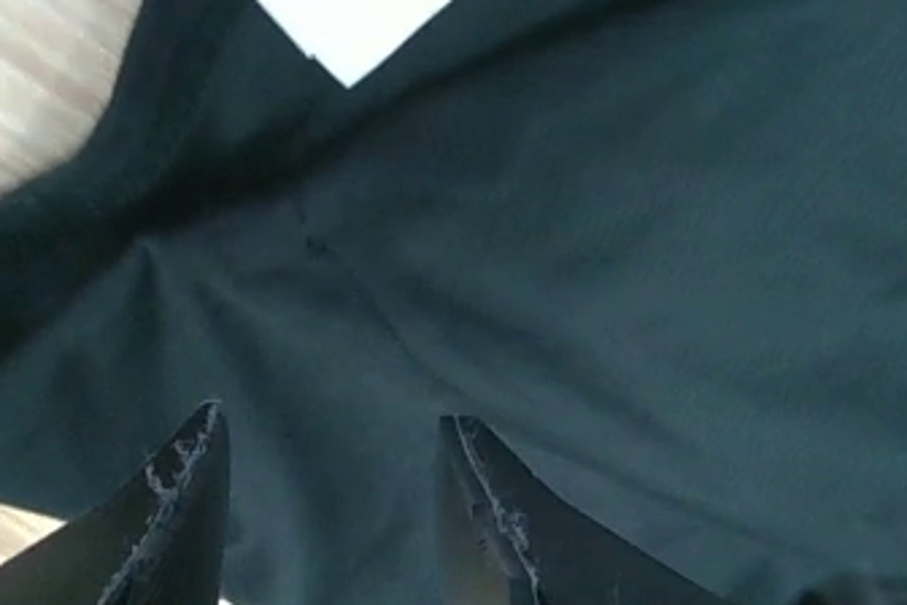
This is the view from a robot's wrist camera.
If a marble started at the black t-shirt at (794,190) and rolled straight toward the left edge of the photo, would it cross the photo's centre line? -> yes
If only the left half of the picture were blacked out, would the black t-shirt at (794,190) be mostly blacked out too? -> no
